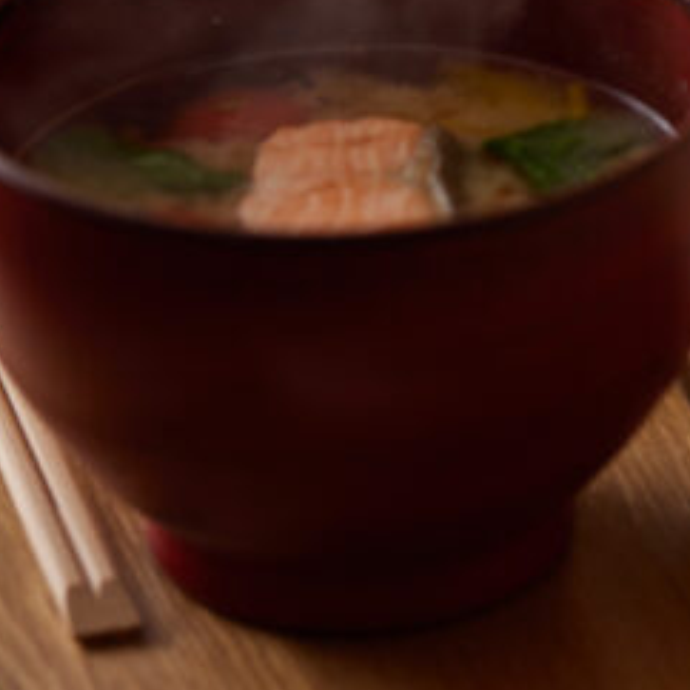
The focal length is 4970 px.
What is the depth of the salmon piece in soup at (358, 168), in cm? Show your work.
Endpoints: (236, 210), (448, 193)
Physical size ≈ 3.5 cm
Size in pixels = √((448 − 236)² + (210 − 193)²) = 213 px
Distance = focal length × physical size / size in pixels = 4970 × 3.5 / 213 = 81.7 cm
